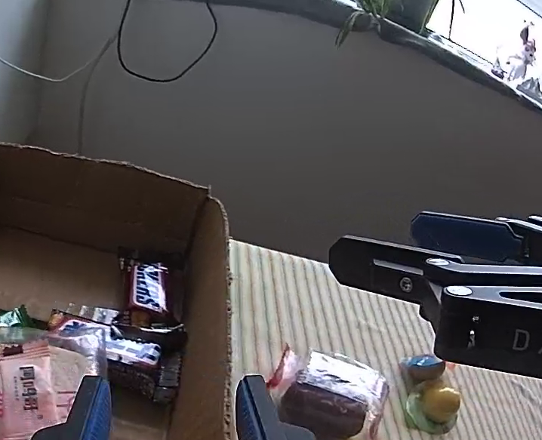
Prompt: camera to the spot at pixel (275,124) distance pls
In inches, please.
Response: Around 28.1 in.

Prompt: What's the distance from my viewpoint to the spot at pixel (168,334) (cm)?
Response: Around 23.5 cm.

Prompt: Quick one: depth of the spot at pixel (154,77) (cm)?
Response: Around 64.8 cm.

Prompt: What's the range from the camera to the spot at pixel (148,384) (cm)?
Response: Around 21.1 cm.

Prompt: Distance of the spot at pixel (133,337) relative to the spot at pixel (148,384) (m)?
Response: Around 0.027 m.

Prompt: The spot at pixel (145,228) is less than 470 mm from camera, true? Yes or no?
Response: Yes.

